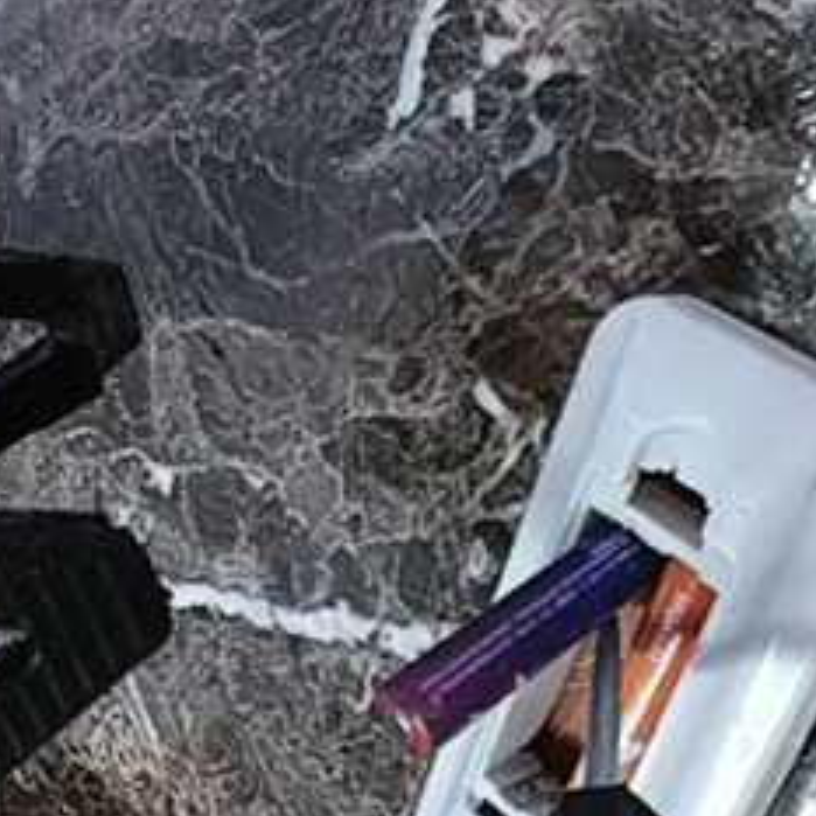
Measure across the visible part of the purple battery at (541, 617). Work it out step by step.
Physical size ≈ 3.8 cm
Edge pixels: (399, 725), (640, 543)
Apparent size = √((640 − 399)² + (725 − 543)²) = 302 px
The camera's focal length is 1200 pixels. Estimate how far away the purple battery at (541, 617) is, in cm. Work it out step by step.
Distance = focal length × physical size / apparent size = 1200 × 3.8 / 302 = 15.1 cm
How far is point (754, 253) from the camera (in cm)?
16.1
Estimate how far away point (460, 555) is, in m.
0.197
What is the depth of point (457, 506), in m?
0.197
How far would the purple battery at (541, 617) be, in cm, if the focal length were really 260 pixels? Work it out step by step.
Distance = focal length × physical size / apparent size = 260 × 3.8 / 302 = 3.3 cm
